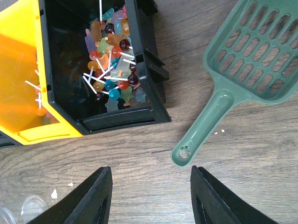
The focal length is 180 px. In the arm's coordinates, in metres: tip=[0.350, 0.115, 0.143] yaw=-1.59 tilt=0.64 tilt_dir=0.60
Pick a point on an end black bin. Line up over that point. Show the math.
End black bin: pixel (144, 69)
Going straight down, the gripper lands at: (191, 151)
Gap right in the image: about -0.026 m
Gap up in the image: about 0.074 m
Image right, in the arm's axes = (cos(yaw), sin(yaw)) = (cos(-1.59), sin(-1.59)) = (-0.019, -1.000)
Image up, in the arm's axes = (-sin(yaw), cos(yaw)) = (1.000, -0.019)
Move = gap right * image right + gap up * image up = -0.026 * (-0.019, -1.000) + 0.074 * (1.000, -0.019) = (0.074, 0.025) m
Target = tip + move = (0.350, 0.115) + (0.074, 0.025) = (0.424, 0.140) m
Distance to move = sqrt(0.074^2 + 0.025^2) = 0.078 m
Lined up before moving (within 0.02 m)? 0.078 >= 0.02, so no
